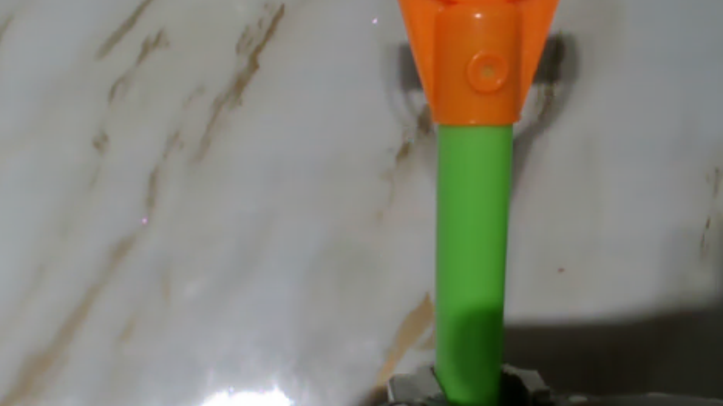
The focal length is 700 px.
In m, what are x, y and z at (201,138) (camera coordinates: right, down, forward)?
(-0.075, -0.030, 0.328)

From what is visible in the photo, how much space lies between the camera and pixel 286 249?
31.5 cm

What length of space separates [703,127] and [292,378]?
0.729 ft

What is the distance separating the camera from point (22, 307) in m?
0.306

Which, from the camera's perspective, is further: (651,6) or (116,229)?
(651,6)

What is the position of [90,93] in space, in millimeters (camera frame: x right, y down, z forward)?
(-129, -52, 333)

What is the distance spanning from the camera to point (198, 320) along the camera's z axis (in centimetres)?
30.6

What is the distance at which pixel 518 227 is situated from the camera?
0.320 m

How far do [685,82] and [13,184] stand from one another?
0.318 metres

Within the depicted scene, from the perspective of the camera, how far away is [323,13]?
345 millimetres

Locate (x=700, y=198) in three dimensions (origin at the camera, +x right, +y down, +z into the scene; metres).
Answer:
(0.154, -0.002, 0.325)

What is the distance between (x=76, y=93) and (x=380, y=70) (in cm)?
14.5

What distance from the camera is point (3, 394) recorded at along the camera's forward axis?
296mm

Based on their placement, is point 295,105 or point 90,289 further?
point 295,105

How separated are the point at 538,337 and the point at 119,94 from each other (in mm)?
223

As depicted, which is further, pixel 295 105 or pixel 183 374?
pixel 295 105

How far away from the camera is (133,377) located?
0.299 m

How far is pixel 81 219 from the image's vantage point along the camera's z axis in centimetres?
31.7

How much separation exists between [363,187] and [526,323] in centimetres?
9.5

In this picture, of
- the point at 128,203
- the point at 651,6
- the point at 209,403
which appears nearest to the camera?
the point at 209,403

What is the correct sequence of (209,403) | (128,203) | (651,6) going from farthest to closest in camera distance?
(651,6) → (128,203) → (209,403)

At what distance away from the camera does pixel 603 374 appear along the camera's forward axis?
0.997 ft
